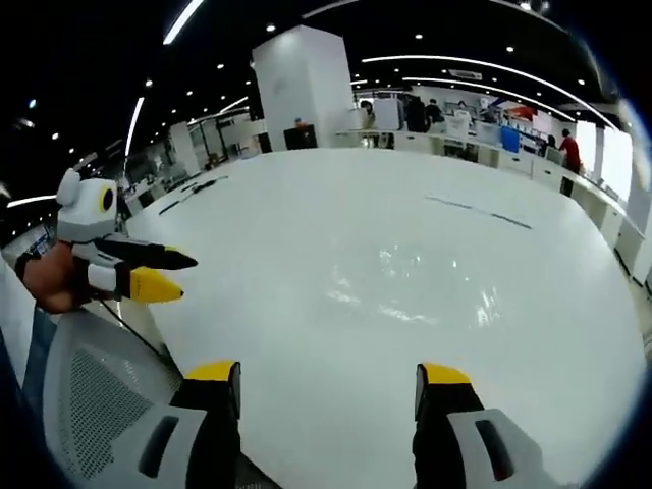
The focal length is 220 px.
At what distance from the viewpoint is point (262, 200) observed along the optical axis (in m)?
0.584

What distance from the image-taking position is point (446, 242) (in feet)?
1.056

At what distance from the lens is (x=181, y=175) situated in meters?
4.167

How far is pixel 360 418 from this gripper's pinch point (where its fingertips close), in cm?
8.6

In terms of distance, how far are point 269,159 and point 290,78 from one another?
1.666 metres

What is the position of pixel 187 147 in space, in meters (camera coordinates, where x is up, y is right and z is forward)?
(2.792, -3.525, 4.045)

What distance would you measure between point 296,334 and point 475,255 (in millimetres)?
291

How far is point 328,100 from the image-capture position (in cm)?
209.0

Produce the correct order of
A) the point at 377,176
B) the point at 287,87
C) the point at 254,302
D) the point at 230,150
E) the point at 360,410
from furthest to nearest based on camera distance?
the point at 230,150, the point at 287,87, the point at 377,176, the point at 254,302, the point at 360,410

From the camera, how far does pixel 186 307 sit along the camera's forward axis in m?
0.276

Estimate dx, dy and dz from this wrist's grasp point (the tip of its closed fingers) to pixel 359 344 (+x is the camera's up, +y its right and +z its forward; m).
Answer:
(-0.034, 0.021, 0.080)

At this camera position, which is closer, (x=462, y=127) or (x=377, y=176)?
(x=377, y=176)

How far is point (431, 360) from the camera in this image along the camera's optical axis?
0.178 metres

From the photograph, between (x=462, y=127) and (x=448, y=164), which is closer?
(x=448, y=164)

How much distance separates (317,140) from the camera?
2271mm

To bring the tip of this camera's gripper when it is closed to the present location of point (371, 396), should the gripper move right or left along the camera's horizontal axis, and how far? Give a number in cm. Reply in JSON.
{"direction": "right", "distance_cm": 2.8}

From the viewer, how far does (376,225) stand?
1.281ft

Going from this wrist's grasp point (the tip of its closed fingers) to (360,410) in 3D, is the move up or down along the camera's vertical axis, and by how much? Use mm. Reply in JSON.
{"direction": "down", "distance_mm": 77}

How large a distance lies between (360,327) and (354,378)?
6.0cm

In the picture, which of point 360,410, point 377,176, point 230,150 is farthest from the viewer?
point 230,150

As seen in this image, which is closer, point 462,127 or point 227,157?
point 462,127

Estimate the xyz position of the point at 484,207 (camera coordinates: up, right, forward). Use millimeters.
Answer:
(123, 380, 411)

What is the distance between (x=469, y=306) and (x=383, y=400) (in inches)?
6.07

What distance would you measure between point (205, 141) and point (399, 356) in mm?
6092

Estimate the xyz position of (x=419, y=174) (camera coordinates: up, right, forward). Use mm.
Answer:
(271, 297, 618)

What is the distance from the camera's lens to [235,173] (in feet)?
3.365

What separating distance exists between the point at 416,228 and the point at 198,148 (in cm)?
589.8
